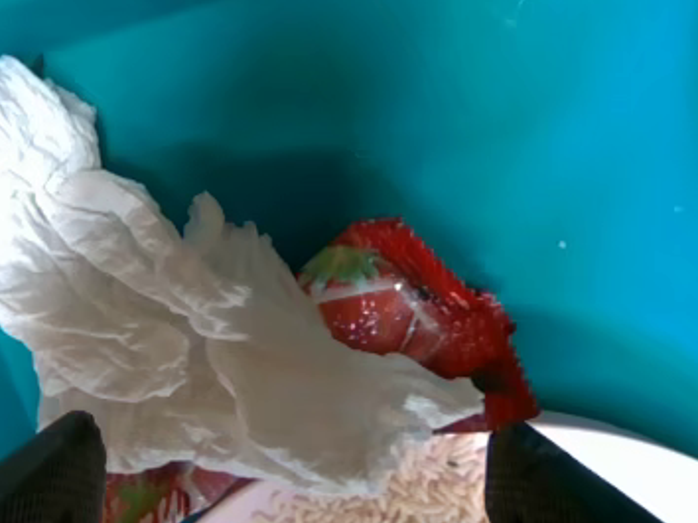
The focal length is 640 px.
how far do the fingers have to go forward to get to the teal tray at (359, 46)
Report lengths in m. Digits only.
0.068
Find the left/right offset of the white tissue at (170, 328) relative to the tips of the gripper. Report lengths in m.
0.023 left
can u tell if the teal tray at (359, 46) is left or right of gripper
right
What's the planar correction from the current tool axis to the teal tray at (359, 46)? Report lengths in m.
0.014 right; 0.045 up
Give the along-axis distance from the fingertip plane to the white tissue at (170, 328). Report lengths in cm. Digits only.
3.0
